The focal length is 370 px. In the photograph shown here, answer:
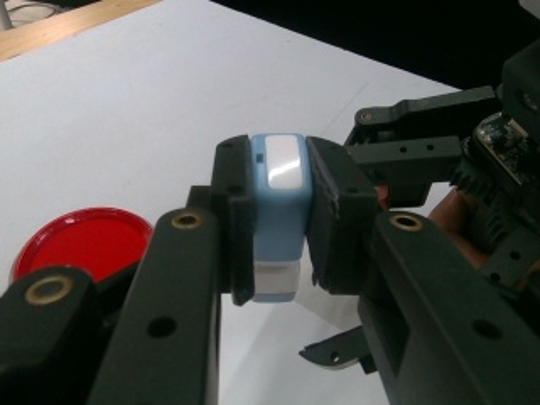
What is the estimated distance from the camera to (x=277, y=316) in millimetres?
204

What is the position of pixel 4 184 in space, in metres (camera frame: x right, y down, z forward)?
(-0.179, -0.012, 0.236)

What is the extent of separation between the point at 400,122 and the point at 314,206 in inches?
3.25

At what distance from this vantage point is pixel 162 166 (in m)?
0.27

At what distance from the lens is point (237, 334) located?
0.19 metres

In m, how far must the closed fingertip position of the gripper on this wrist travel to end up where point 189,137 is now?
0.21

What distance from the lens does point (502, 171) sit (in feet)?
0.45

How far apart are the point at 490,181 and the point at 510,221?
0.02m

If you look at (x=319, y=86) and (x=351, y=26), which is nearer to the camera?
(x=319, y=86)

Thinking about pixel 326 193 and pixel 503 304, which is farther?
pixel 326 193

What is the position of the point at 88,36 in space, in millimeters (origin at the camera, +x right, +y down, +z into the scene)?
(-197, -181, 386)

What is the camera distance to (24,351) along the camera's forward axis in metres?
0.05

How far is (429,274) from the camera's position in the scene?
2.54 inches

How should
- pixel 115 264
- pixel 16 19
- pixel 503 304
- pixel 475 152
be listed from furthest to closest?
pixel 16 19, pixel 115 264, pixel 475 152, pixel 503 304

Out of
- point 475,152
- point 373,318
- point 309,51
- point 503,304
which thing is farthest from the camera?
point 309,51

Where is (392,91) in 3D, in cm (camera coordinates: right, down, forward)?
(13.0, -11.8, 39.6)

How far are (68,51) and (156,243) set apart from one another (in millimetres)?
378

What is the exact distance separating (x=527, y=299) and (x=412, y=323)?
21mm

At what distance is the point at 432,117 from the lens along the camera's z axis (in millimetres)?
157

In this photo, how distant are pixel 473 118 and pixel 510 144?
0.071 ft

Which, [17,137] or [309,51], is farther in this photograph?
[309,51]

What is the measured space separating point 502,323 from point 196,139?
27.0 centimetres

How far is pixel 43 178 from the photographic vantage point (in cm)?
24.5

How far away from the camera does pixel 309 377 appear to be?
0.605 ft

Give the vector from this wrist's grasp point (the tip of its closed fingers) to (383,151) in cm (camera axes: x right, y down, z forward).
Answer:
(4.7, -1.7, 4.5)

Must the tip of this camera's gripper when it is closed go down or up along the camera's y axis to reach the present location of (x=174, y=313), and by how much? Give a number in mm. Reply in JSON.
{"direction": "down", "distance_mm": 21}

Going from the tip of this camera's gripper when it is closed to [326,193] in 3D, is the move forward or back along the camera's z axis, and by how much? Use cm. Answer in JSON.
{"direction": "back", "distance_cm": 1.7}
